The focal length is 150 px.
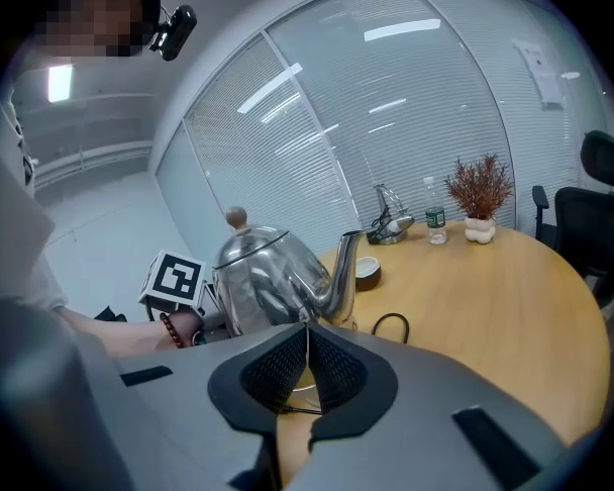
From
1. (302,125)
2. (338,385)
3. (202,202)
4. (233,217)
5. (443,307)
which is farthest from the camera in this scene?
(202,202)

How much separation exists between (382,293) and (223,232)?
1468mm

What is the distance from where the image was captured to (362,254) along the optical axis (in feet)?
2.065

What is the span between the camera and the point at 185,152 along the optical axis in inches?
46.35

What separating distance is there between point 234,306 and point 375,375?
0.397 feet

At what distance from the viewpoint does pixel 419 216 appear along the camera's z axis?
747 millimetres

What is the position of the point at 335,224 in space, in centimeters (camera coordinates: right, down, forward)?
(18.7, -13.5, 97.8)

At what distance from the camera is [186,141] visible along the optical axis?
1.122 m

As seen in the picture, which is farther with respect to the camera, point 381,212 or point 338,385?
point 381,212

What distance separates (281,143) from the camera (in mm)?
875

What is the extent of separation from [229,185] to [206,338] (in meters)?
1.262

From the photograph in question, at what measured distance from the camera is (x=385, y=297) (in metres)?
0.356

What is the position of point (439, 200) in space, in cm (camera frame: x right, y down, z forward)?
(41.9, -14.3, 38.3)

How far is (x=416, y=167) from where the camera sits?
0.656 metres

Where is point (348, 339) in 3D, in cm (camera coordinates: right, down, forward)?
(2.5, 5.8, 8.3)

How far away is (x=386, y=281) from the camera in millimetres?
410

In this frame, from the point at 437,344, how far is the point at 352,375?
0.264 metres

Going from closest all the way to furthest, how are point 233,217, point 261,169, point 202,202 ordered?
point 233,217, point 261,169, point 202,202

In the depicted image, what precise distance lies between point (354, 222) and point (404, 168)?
422 millimetres

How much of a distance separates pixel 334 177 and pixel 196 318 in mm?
912

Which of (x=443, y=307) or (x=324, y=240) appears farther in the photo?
(x=324, y=240)

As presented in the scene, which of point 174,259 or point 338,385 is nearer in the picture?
point 338,385

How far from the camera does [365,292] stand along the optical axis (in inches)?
15.98
